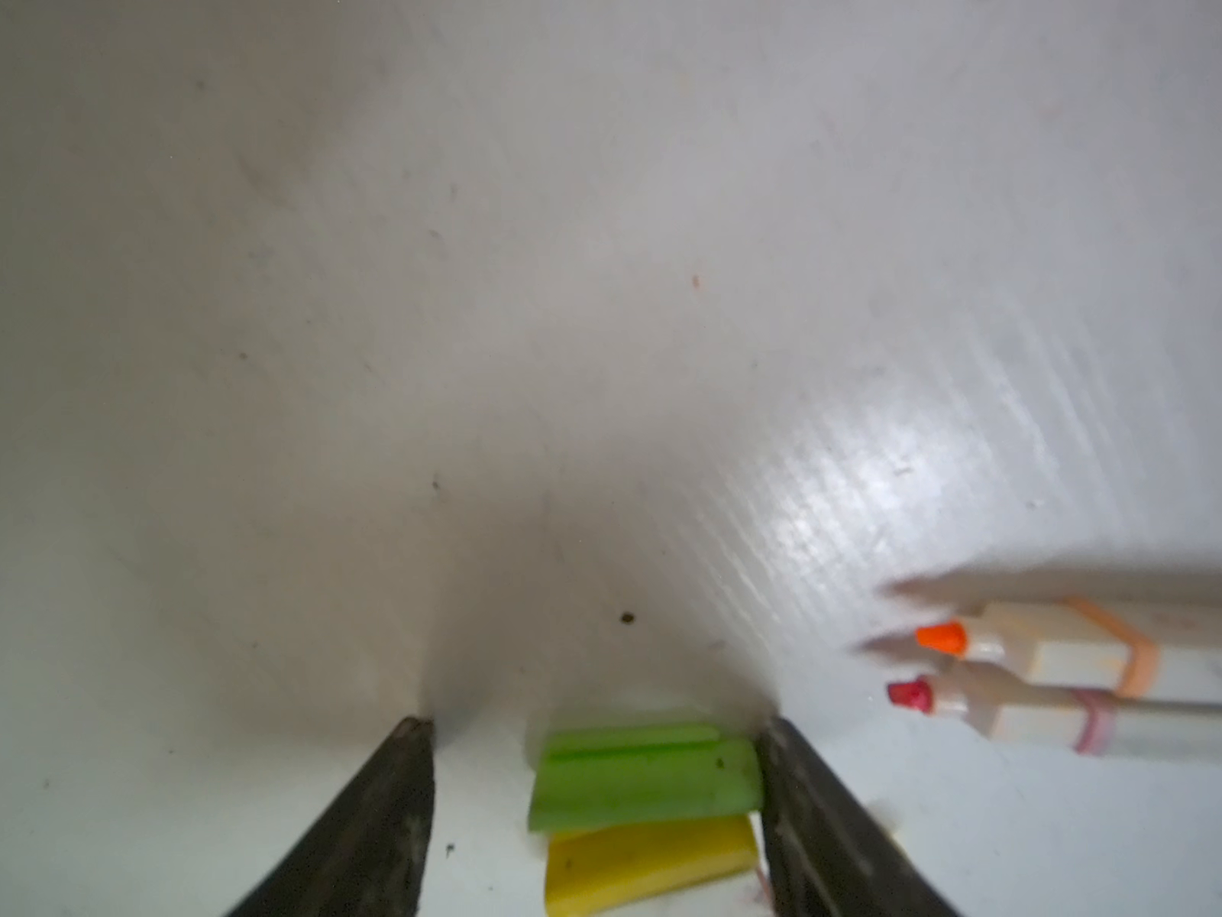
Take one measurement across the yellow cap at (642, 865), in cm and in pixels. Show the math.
Actual size ~ 4.0 cm
Edge pixels: (545, 880), (758, 848)
Apparent size = sqrt((758 - 545)**2 + (880 - 848)**2) = 215 px
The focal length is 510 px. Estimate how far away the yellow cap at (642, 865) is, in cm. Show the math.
Distance from the camera = focal length * actual size / apparent size = 510 * 4.0 / 215 = 9.5 cm
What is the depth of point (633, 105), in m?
0.06
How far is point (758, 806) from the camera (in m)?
0.09
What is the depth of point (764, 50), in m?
0.06
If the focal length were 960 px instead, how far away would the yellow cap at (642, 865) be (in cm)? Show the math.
Distance from the camera = focal length * actual size / apparent size = 960 * 4.0 / 215 = 17.9 cm
